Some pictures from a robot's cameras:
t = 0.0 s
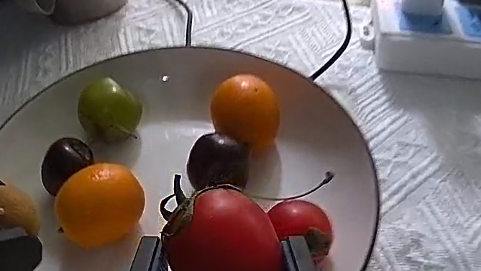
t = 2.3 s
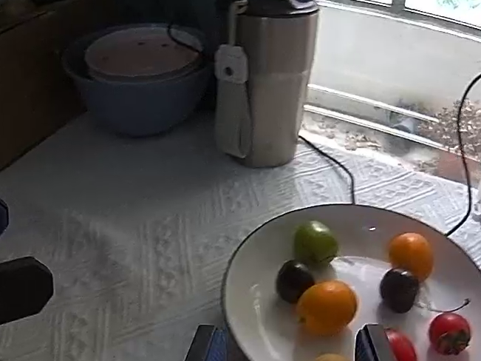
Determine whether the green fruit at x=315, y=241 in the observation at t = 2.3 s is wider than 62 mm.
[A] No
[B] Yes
[A] No
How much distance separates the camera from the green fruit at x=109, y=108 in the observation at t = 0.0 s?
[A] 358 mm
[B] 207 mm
[B] 207 mm
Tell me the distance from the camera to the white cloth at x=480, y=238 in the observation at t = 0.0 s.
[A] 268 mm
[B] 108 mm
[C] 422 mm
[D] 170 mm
[D] 170 mm
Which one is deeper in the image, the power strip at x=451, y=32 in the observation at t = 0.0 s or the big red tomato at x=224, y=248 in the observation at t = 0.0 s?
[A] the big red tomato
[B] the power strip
[B] the power strip
